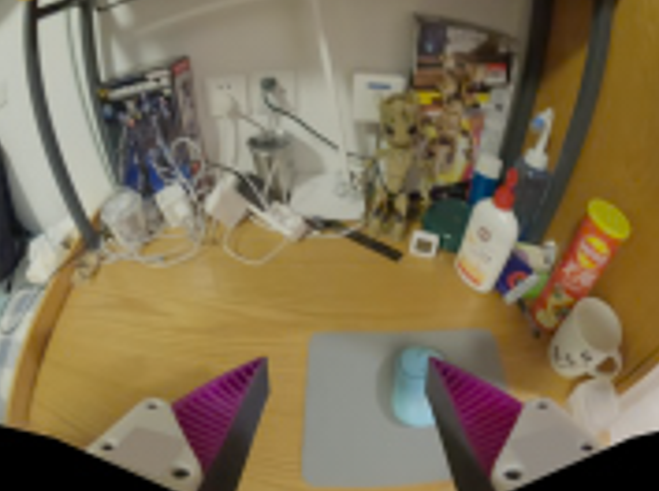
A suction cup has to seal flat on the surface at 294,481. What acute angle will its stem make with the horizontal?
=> Roughly 90 deg.
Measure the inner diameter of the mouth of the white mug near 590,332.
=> Roughly 3.3 inches.
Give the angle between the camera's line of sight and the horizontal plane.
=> Roughly 44 deg.
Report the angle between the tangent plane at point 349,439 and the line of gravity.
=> Roughly 89 deg.
